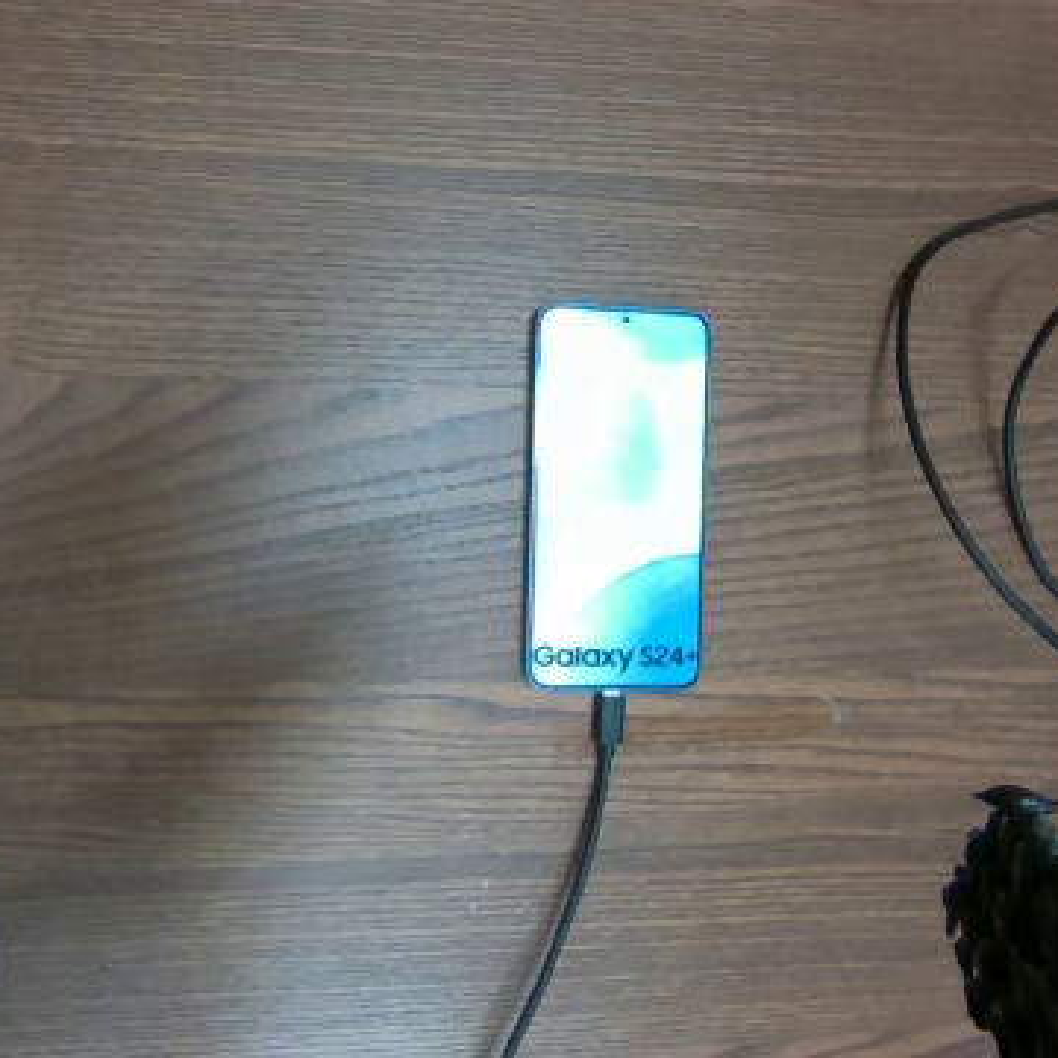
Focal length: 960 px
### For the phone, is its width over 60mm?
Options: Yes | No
Yes

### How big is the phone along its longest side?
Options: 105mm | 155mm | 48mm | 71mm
155mm

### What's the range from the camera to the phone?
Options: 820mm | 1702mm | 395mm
395mm

